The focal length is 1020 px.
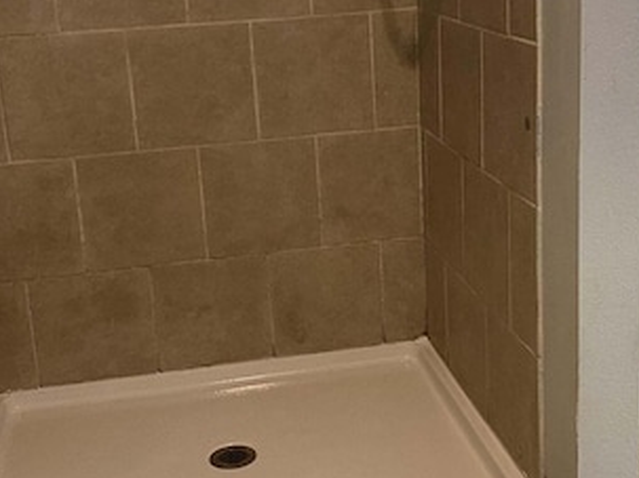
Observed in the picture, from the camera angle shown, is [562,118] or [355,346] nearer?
[562,118]

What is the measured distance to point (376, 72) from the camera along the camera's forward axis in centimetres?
254

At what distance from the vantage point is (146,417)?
2.55 m

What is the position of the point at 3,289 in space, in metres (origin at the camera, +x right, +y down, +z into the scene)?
(-0.78, 0.12, 2.54)

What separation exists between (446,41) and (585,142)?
2.32 ft

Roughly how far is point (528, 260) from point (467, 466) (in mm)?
534

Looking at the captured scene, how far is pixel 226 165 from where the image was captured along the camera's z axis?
255 cm

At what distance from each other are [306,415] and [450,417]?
0.35 m

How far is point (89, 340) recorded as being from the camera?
2622 mm

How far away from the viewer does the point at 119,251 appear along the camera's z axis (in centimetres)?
257

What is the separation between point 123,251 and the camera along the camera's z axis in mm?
2575

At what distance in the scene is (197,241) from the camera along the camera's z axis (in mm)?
2602

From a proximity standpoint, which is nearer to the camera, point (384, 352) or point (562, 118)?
point (562, 118)

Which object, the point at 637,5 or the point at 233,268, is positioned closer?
the point at 637,5

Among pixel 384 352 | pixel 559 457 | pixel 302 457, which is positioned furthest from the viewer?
pixel 384 352

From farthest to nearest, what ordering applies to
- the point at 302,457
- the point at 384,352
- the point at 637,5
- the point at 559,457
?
the point at 384,352, the point at 302,457, the point at 559,457, the point at 637,5

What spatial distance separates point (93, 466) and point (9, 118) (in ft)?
2.74

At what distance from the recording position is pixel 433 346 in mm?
2723

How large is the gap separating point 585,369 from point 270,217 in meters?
1.04

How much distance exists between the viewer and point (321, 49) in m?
2.50

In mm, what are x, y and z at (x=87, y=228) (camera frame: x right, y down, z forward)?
(-573, -27, 2534)

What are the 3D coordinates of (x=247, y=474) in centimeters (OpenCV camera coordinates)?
(-16, 52, 228)

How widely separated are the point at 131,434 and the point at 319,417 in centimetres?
45
